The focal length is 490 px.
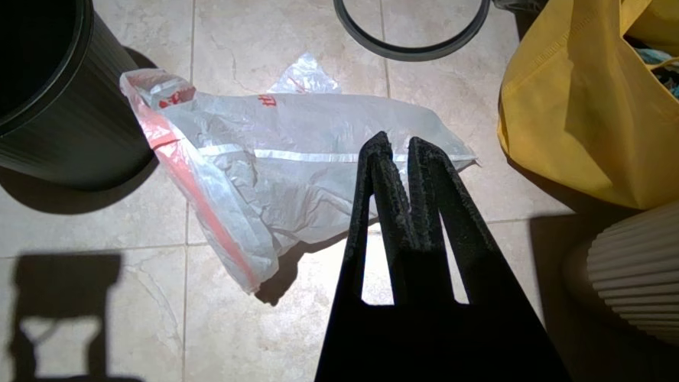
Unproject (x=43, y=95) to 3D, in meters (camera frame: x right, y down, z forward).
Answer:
(-0.281, -0.091, 0.478)

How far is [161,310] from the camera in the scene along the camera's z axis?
69.1 centimetres

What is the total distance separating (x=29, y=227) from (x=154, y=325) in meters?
0.243

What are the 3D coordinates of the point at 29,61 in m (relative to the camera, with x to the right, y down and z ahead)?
(-0.427, -0.179, 0.691)

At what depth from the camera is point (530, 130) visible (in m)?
0.643

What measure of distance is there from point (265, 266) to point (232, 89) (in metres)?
0.334

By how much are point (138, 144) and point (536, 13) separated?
614mm

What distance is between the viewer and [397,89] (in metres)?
0.746

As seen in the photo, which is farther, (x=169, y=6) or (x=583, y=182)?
(x=169, y=6)

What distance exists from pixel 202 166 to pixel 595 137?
43.7cm

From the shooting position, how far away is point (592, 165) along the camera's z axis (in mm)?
571

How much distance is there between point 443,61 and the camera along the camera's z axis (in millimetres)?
752

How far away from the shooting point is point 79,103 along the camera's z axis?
530 mm

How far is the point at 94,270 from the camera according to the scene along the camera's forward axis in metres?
0.712

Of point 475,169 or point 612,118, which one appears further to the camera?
point 475,169

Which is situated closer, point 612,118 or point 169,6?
point 612,118

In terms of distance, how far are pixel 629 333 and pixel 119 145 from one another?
2.357ft

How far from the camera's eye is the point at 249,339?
2.212 ft

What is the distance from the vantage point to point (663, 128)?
414 mm

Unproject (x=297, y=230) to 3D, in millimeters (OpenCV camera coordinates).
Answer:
(-49, 46, 583)

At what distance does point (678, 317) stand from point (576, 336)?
0.212 meters
